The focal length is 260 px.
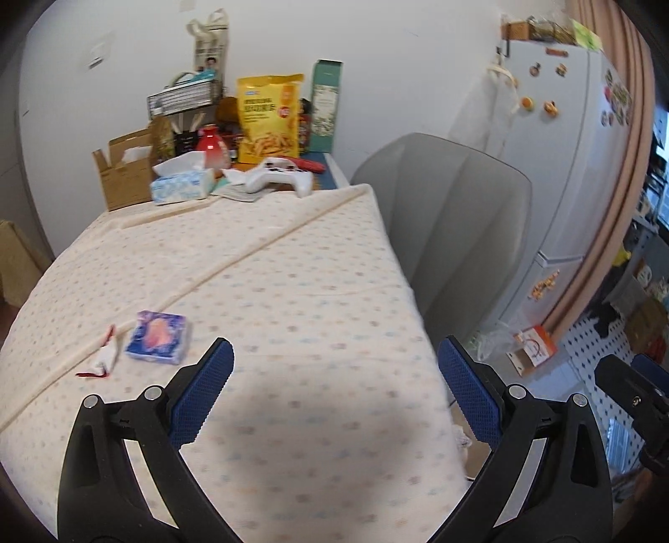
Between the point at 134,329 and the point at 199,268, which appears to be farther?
the point at 199,268

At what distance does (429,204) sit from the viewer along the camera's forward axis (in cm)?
59.3

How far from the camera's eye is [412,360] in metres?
0.247

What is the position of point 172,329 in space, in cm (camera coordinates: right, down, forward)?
(-17.0, 6.5, 22.5)

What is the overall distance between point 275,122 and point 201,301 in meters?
0.607

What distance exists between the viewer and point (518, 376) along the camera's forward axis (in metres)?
0.962

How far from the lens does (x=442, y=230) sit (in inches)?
22.54

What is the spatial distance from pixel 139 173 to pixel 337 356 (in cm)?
59.9

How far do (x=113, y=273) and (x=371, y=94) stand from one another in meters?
0.989

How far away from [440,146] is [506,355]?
3.641 feet

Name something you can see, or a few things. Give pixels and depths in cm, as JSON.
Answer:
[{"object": "small blue tissue pack", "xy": [157, 336], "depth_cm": 21.6}, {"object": "tissue box", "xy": [182, 182], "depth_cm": 46.2}, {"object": "dotted tablecloth", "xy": [318, 267], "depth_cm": 35.4}, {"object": "yellow snack bag", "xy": [268, 119], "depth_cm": 65.5}, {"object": "white game controller", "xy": [280, 178], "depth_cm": 53.1}, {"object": "cardboard box", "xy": [121, 180], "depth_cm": 43.9}]

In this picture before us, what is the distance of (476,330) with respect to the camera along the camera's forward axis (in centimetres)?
46.4

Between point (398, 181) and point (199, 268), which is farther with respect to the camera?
point (398, 181)

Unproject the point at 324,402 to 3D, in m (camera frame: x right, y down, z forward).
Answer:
(-0.009, 0.120, 0.207)

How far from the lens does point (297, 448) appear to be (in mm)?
170

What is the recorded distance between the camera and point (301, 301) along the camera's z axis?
303 mm

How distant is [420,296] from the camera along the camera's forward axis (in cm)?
64.4

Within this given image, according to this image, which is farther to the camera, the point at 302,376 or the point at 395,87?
the point at 395,87
